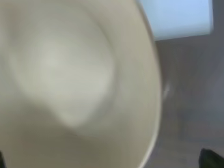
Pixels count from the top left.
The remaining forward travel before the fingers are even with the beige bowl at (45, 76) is 11 cm.
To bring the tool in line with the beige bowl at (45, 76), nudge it left.
